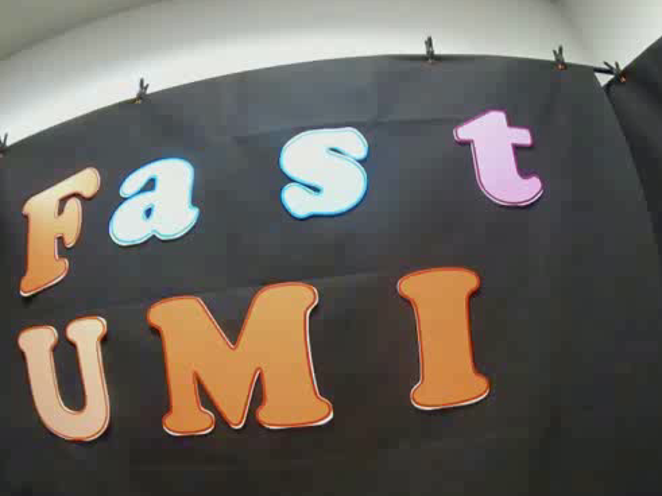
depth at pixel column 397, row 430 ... 29.6 inches.
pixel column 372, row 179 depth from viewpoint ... 36.9 inches.
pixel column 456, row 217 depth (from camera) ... 35.1 inches.
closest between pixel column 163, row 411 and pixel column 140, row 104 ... Pixel column 163, row 411.
